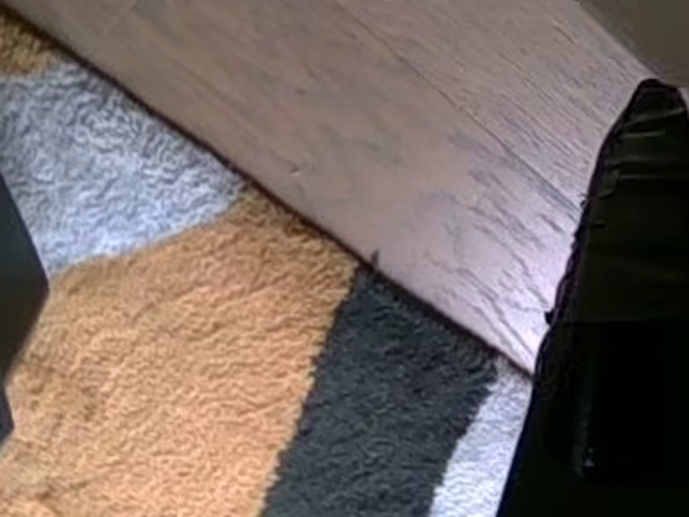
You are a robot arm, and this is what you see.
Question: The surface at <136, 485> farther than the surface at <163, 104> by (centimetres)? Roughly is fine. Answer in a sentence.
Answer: The camera's distance to the surface at <136, 485> is greater than its distance to the surface at <163, 104> by 9cm.

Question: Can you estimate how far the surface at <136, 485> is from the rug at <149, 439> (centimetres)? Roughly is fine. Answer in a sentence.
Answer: The estimated distance from the surface at <136, 485> to the rug at <149, 439> is 3cm.

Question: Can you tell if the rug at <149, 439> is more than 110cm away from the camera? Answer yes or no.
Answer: No

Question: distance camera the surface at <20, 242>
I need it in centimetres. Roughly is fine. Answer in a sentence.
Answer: The distance from the camera to the surface at <20, 242> is 52cm.

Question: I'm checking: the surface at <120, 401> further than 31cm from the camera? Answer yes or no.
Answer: Yes

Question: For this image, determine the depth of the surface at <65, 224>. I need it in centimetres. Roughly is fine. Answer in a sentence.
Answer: The camera is separated from the surface at <65, 224> by 57cm.

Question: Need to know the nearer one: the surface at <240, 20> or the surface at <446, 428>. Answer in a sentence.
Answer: For the surface at <240, 20> versus the surface at <446, 428>, closer to the camera is the surface at <240, 20>.

